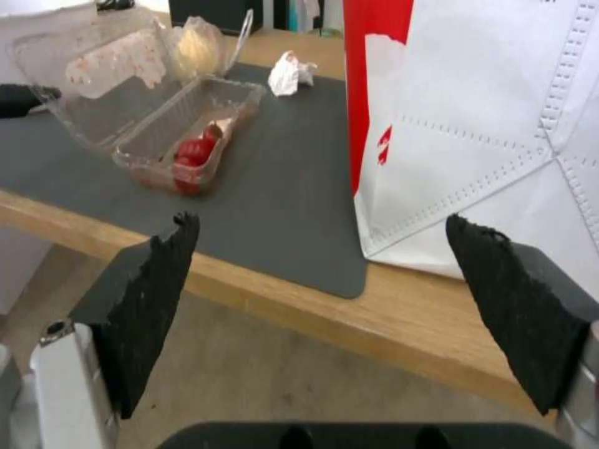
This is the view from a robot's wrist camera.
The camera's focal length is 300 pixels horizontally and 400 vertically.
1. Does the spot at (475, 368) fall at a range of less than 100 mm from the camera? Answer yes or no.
no
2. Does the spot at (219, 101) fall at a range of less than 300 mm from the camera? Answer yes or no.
no
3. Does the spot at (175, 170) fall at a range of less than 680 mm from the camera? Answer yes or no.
yes
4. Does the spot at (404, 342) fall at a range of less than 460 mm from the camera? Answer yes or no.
yes
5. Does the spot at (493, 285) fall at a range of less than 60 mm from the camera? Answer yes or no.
no
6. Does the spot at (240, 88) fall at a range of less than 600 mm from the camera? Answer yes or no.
yes
